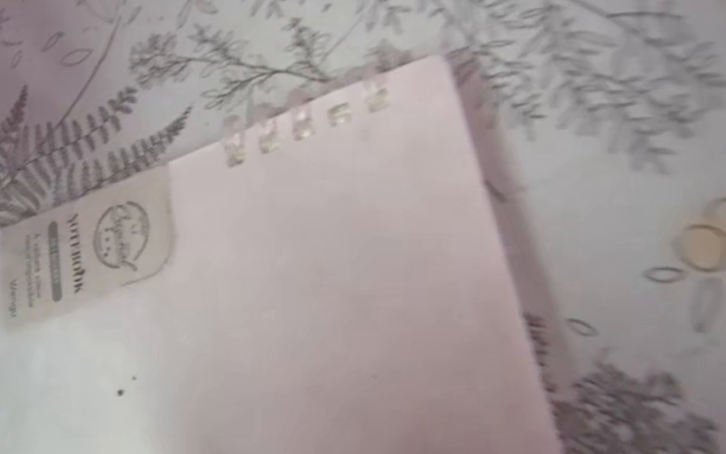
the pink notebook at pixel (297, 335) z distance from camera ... 137 millimetres.
